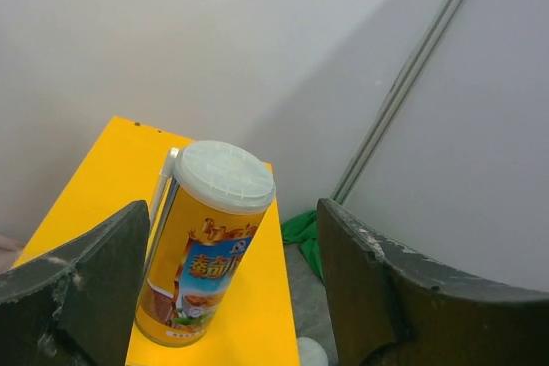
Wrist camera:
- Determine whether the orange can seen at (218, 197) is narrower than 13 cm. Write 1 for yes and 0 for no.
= 1
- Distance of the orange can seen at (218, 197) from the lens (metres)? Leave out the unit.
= 0.224
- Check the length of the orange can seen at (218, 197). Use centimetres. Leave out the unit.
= 15.2
